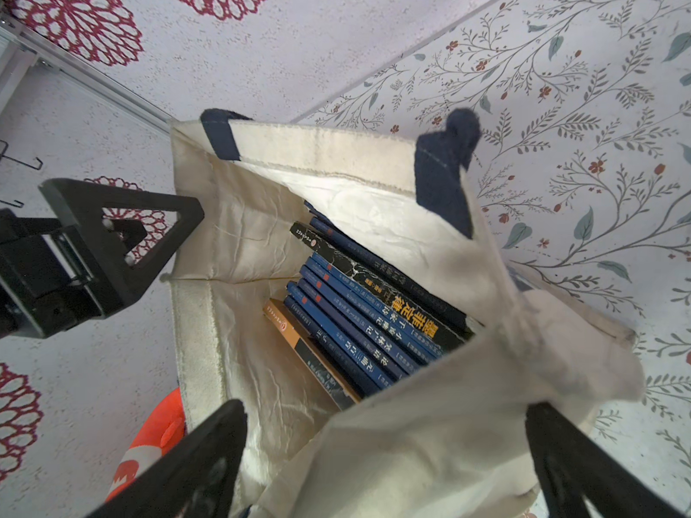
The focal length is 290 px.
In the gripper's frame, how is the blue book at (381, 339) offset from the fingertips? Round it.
left 0.01 meters; down 0.07 meters; forward 0.11 meters
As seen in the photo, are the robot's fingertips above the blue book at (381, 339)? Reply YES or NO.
NO
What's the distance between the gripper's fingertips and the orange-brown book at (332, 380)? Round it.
roughly 0.16 meters
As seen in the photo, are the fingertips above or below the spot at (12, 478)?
above
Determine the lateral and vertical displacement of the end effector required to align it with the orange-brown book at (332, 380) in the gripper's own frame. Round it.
left 0.05 meters; down 0.10 meters
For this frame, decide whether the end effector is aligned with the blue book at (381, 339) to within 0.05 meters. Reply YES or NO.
NO
